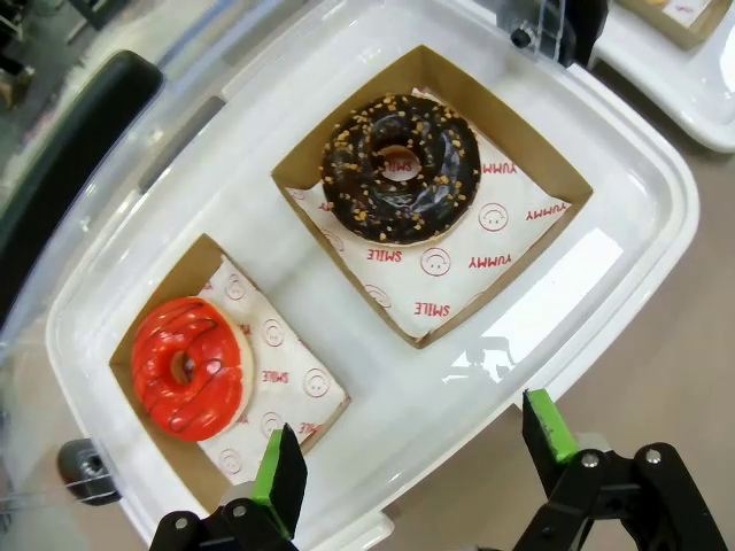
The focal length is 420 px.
Quick one: depth of point (x=595, y=426)? (Unit: centimetres)

The distance from the camera to point (x=595, y=426) is 21.6 cm.

Estimate the distance that separates point (x=202, y=258) and point (x=317, y=305). (Unit: centimetres)

Taking depth into account, point (x=202, y=258) and point (x=317, y=305) are 8.3 cm apart.

How far into the scene is point (x=202, y=258), counting from the camera? (Unit: centimetres)

The depth of point (x=202, y=258) is 26.1 cm.

